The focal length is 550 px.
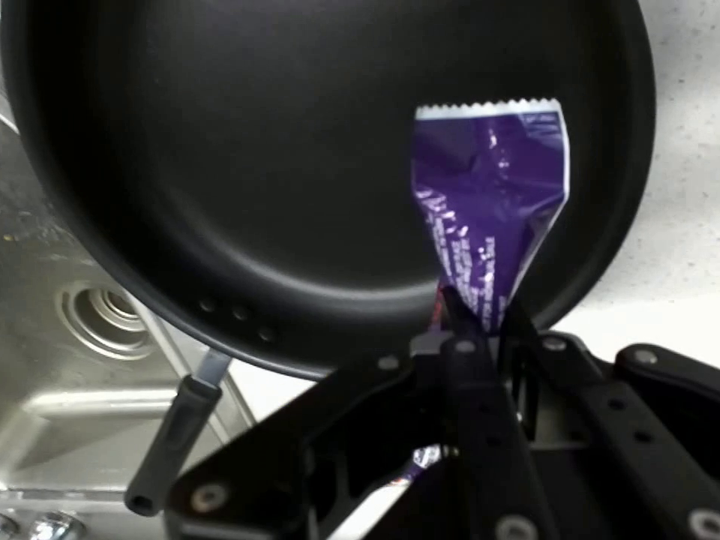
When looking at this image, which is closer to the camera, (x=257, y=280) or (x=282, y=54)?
(x=282, y=54)

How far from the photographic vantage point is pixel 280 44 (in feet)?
0.89

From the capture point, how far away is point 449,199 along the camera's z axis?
0.492 ft

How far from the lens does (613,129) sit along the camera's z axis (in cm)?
22.6

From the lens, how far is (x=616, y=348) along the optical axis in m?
0.35

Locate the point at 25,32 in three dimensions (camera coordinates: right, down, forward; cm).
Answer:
(-14.0, -9.9, 23.5)

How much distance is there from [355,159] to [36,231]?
1.254ft

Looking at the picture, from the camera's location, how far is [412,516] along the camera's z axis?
8.3 cm

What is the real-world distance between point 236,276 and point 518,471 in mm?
278

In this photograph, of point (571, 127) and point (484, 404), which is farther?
point (571, 127)

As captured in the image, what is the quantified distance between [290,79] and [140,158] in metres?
0.10

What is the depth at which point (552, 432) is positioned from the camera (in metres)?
0.11

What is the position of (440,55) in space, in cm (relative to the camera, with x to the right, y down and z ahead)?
(3.8, -10.0, 25.6)

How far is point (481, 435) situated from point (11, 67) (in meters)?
0.26

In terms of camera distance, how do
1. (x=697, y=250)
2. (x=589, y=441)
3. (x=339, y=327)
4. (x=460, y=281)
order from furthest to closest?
(x=339, y=327) > (x=697, y=250) > (x=460, y=281) > (x=589, y=441)

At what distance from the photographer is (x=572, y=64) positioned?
236mm

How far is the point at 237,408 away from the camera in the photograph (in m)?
0.45
